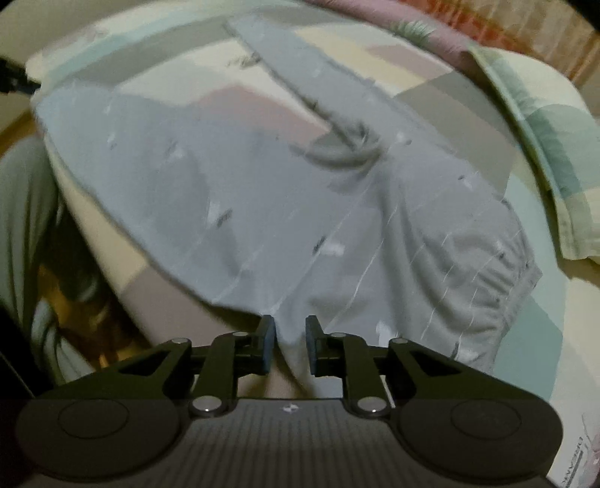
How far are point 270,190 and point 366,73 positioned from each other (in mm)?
377

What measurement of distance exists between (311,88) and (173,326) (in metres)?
0.378

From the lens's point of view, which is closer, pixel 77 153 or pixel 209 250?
pixel 209 250

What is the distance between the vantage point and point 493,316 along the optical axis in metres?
0.220

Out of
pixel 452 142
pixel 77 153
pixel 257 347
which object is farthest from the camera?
pixel 452 142

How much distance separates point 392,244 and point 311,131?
176mm

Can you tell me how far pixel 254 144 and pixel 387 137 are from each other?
0.180 metres

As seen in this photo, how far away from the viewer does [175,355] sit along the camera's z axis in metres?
0.080

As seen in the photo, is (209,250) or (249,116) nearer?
(209,250)

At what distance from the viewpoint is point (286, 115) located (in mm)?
333

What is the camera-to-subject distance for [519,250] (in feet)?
0.918

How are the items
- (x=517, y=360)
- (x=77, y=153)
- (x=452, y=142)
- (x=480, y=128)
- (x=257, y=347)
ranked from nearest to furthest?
(x=257, y=347) < (x=517, y=360) < (x=77, y=153) < (x=452, y=142) < (x=480, y=128)

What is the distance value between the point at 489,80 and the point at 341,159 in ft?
2.284

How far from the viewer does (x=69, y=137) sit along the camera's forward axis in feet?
0.892

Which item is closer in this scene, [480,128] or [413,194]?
[413,194]

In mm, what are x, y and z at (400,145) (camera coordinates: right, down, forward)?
(142, -152, 335)

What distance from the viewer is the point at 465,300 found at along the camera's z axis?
23.3cm

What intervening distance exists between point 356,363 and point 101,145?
0.367m

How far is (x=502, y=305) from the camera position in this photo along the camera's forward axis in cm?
22.6

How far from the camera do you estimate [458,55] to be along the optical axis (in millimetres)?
579

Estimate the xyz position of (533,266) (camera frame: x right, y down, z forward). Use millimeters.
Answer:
(309, 9, 265)

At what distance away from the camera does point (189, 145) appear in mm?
282

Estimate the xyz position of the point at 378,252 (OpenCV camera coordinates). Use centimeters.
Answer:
(7.6, -0.6, 24.6)
